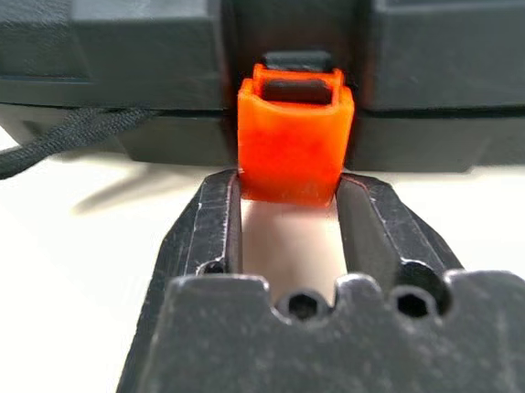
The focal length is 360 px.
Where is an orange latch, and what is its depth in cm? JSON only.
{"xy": [294, 113], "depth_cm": 8.3}
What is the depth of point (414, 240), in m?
0.066
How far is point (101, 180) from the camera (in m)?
0.135
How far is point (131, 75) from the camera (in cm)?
9.2
